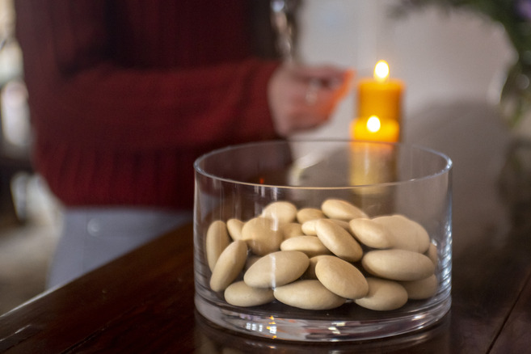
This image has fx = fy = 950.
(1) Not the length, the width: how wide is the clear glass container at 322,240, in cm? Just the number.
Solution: 20.5
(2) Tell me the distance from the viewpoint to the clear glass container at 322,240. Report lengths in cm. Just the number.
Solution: 76.0
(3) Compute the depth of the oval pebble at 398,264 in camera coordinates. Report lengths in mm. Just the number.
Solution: 757
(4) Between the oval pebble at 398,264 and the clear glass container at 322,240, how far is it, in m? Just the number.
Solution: 0.063
